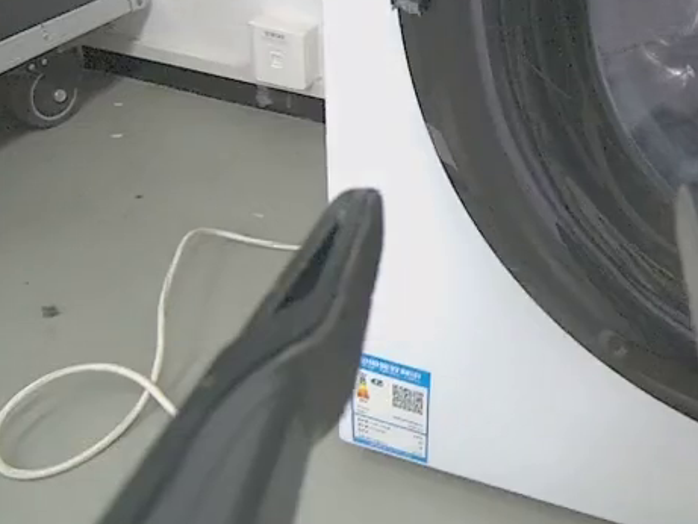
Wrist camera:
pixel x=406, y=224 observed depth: 49.7 centimeters
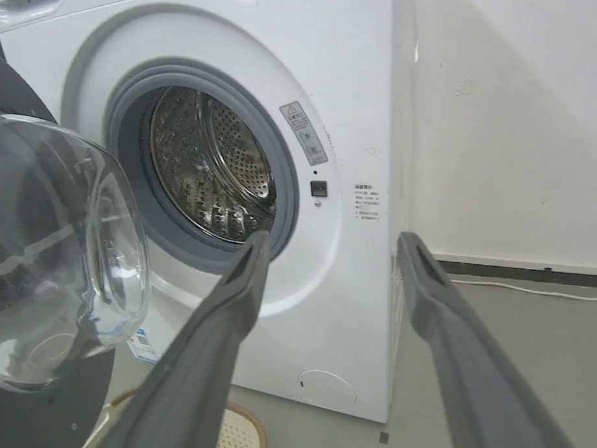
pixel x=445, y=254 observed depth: 93.2 centimeters
